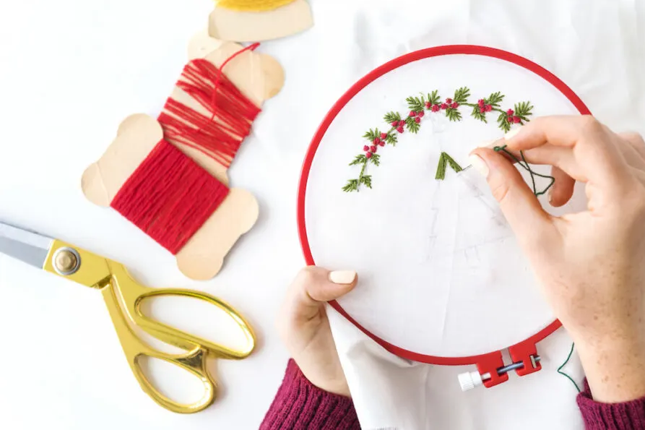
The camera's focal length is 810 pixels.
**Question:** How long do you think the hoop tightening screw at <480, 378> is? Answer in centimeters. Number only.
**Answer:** 4.1

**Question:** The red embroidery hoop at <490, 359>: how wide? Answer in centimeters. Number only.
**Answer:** 15.1

